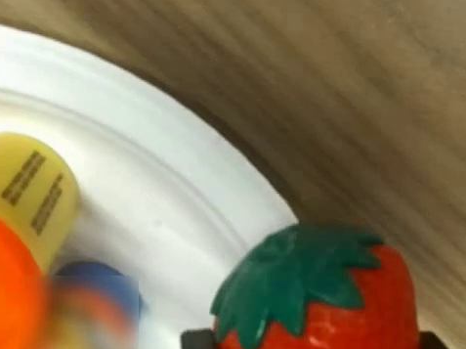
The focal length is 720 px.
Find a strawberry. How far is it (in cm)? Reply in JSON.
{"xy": [315, 303], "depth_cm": 15.3}
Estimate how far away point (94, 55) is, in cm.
17.5
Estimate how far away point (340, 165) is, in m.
0.20
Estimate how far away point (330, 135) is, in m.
0.19
